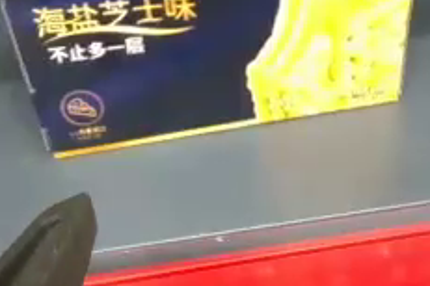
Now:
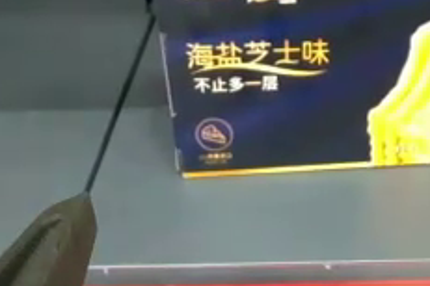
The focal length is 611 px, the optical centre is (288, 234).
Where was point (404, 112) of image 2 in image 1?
[283, 63]
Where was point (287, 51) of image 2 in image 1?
[148, 8]
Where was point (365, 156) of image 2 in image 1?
[249, 114]
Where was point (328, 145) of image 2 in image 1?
[208, 107]
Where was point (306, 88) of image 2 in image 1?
[175, 47]
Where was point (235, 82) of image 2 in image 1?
[95, 48]
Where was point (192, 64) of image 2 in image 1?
[43, 32]
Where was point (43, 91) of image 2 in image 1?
out of view
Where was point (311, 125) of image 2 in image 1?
[188, 87]
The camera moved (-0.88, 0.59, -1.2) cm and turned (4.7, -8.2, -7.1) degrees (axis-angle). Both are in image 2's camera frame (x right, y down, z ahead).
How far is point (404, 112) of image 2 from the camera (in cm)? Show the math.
Match in image 1: (283, 63)
Lens distortion: small
Without the rotation = (283, 63) rotated by (-4.7, 8.2, 7.1) degrees = (388, 120)
Parallax in x = 388 - 404 = -16 px
Pixels from centre = 388 - 288 = 100 px
Depth = (focal length * move right - pixels from centre * move ahead) / parallax = (611 * (-0.88) - 100 * (-1.2)) / (-16) = (-537.68 - (-120)) / (-16) = -417.68 / (-16) = 26.1 cm
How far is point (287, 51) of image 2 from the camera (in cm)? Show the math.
Match in image 1: (148, 8)
Lens distortion: small
Without the rotation = (148, 8) rotated by (-4.7, 8.2, 7.1) degrees = (264, 58)
Parallax in x = 264 - 287 = -23 px
Pixels from centre = 264 - 288 = -24 px
Depth = (focal length * move right - pixels from centre * move ahead) / parallax = (611 * (-0.88) - (-24) * (-1.2)) / (-23) = (-537.68 - 28.8) / (-23) = -566.48 / (-23) = 24.6 cm
